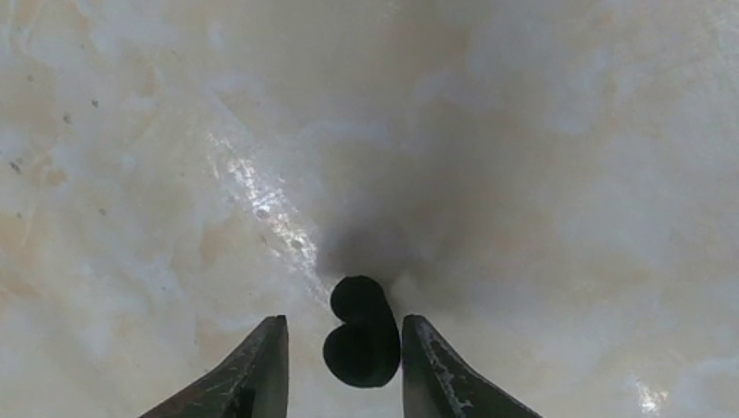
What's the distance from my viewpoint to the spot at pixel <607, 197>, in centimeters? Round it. Approximately 13 centimeters.
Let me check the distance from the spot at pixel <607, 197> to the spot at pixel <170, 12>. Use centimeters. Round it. Approximately 10 centimeters.
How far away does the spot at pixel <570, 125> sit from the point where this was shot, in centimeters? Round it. Approximately 13 centimeters.
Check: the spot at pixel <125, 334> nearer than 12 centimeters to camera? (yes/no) No.
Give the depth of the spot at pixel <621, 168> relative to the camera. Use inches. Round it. Approximately 5 inches.
